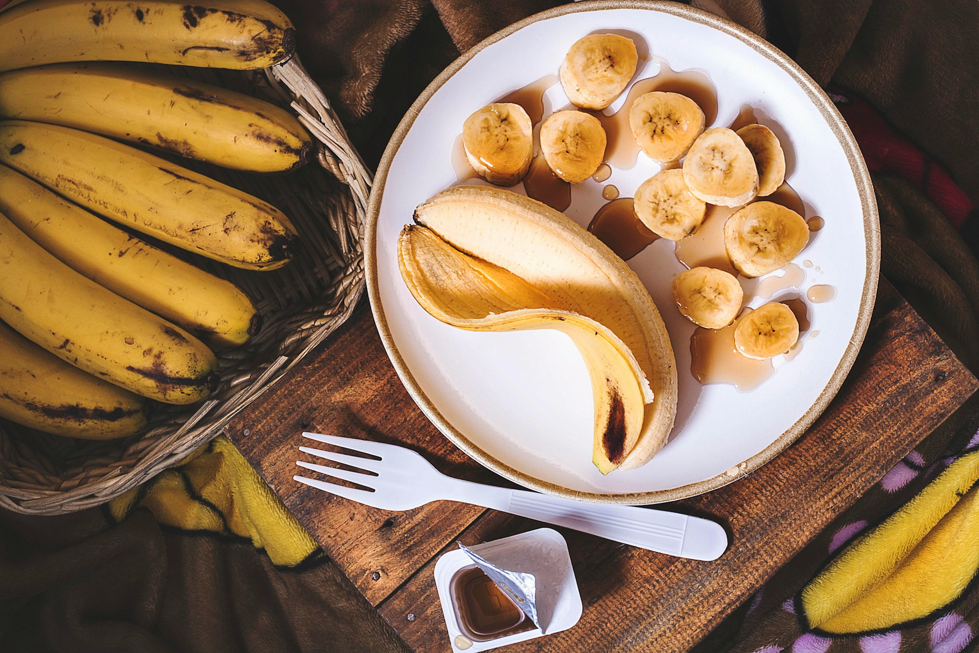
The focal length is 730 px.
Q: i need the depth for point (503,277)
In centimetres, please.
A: 27.7 cm
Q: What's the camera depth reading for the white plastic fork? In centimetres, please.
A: 30.2 cm
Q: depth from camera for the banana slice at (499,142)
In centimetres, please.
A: 27.7 cm
